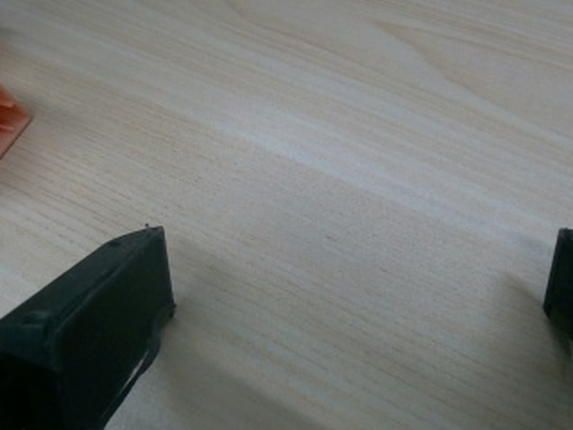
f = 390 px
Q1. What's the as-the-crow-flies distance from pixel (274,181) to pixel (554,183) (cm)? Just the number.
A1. 8.3

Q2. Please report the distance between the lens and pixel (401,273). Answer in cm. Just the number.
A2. 10.0

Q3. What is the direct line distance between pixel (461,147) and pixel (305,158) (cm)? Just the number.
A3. 4.8

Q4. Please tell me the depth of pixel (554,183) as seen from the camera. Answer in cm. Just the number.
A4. 10.8

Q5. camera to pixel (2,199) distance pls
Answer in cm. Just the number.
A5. 12.0

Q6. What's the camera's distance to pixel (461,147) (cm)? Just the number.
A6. 11.6

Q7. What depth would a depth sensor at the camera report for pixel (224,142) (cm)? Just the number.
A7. 12.3

